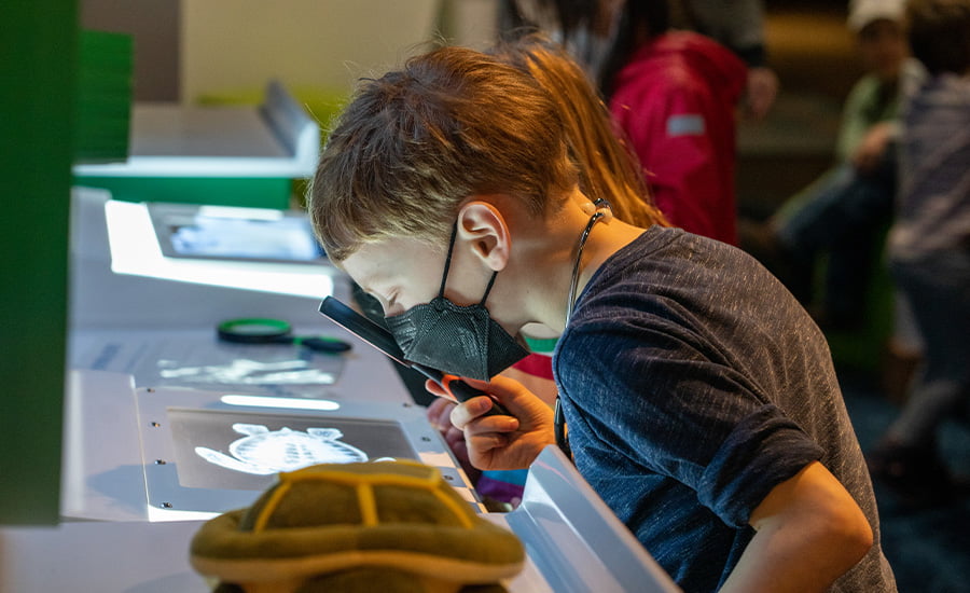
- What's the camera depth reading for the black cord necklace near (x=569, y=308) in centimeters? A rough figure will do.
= 109
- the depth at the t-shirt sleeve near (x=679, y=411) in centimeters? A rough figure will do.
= 95
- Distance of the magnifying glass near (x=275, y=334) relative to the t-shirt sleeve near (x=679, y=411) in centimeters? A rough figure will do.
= 65
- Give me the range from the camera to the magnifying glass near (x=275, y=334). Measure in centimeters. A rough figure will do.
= 151
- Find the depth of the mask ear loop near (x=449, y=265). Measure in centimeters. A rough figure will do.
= 111
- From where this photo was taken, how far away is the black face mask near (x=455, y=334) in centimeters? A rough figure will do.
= 115
